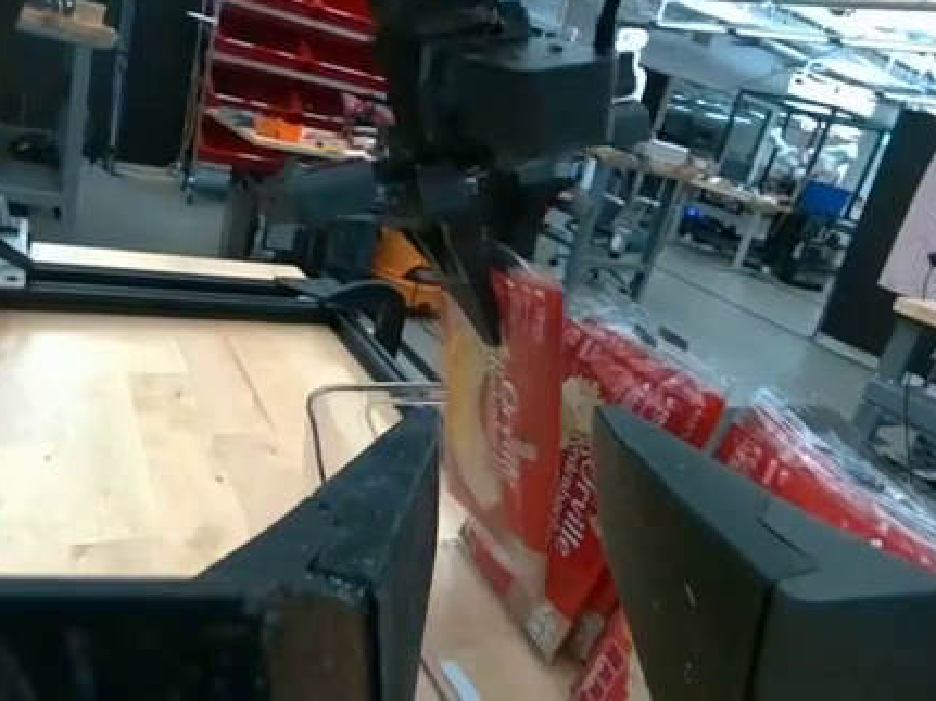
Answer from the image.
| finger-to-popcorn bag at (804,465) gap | 224 mm |
